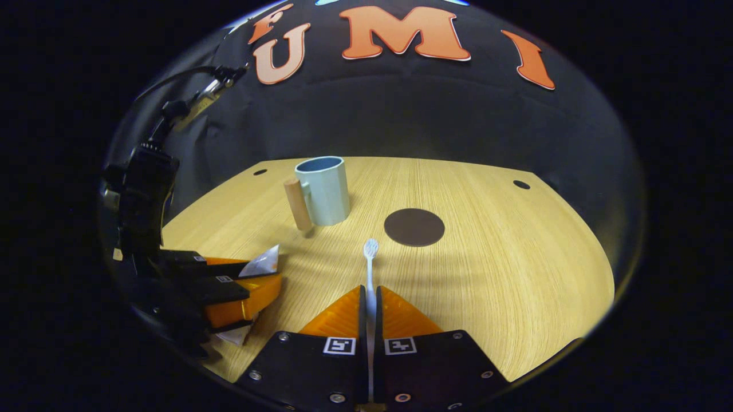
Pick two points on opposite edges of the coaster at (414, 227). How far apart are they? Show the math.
True span ~ 9.2 cm
Opposite edges: (384, 227), (444, 227)
Span in the image = 444 - 384 = 60 px
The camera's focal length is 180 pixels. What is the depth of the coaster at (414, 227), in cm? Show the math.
Depth = focal length * true span / span in the image = 180 * 9.2 / 60 = 27.6 cm
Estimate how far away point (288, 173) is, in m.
0.526
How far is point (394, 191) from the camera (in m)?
0.371
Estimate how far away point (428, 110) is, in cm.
42.2
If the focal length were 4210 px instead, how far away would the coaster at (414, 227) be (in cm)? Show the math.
Depth = focal length * true span / span in the image = 4210 * 9.2 / 60 = 645.5 cm
